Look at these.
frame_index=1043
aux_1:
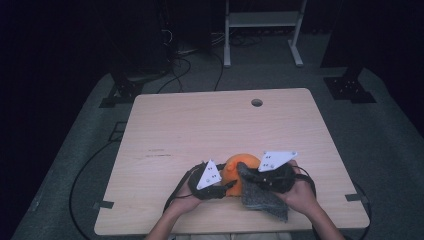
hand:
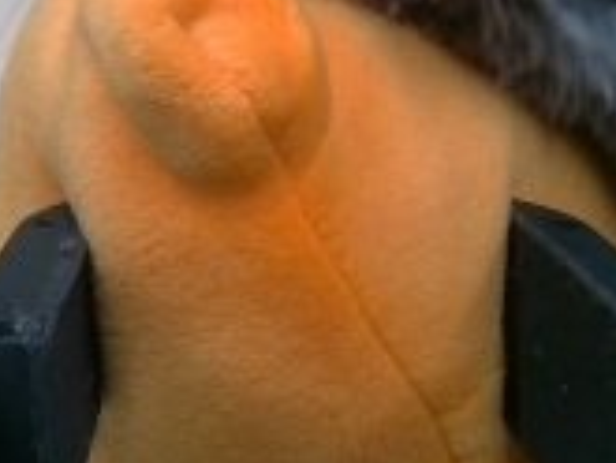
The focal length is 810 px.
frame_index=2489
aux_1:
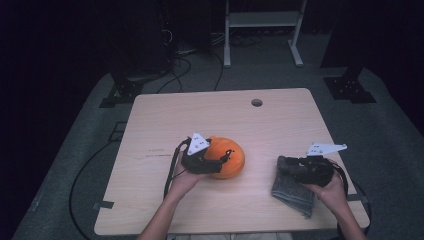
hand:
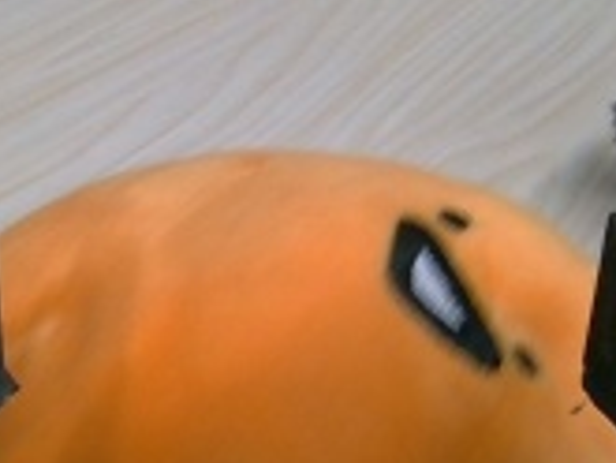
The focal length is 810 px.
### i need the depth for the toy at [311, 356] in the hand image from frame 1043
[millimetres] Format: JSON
{"value_mm": 80}

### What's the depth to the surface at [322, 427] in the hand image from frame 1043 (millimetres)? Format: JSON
{"value_mm": 81}

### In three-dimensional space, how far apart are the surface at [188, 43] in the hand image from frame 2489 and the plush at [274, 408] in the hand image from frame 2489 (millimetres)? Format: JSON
{"value_mm": 266}

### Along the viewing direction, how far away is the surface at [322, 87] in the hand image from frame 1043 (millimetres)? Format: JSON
{"value_mm": 77}

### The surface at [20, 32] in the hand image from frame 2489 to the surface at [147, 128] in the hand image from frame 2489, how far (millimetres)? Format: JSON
{"value_mm": 94}

